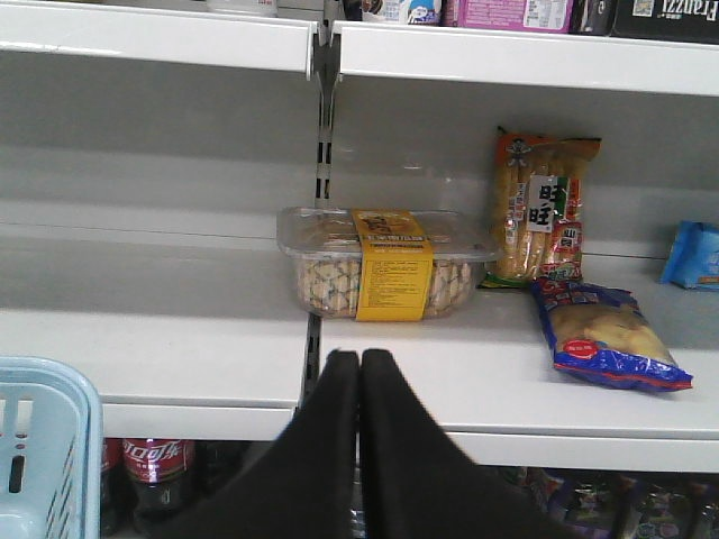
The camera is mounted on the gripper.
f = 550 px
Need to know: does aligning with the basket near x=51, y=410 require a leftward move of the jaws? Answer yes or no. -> yes
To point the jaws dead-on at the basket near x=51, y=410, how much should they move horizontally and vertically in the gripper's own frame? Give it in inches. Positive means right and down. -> -8.1, 6.5
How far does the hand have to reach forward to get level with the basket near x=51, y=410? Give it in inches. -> 8.4
